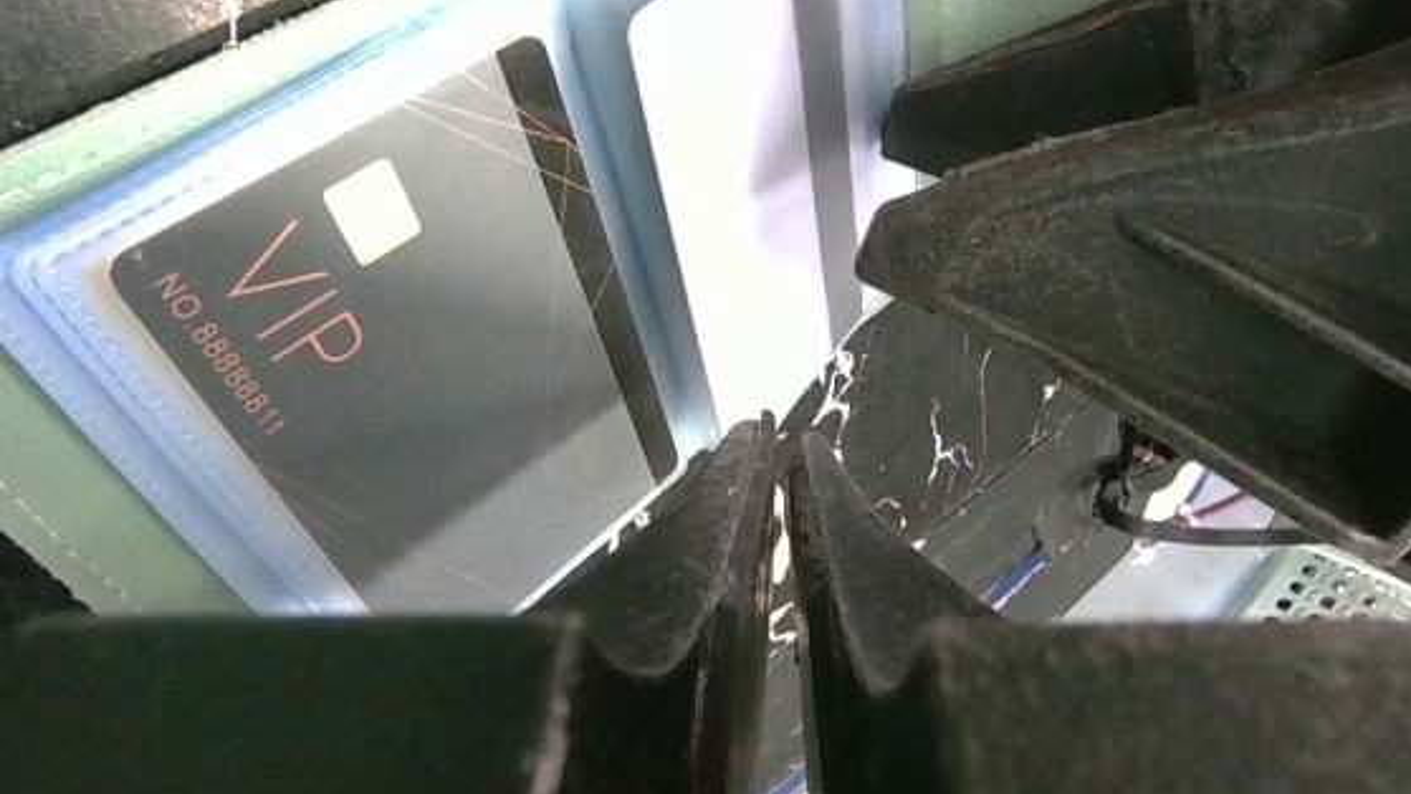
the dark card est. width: 2.1 inches.
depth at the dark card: 4.8 inches.
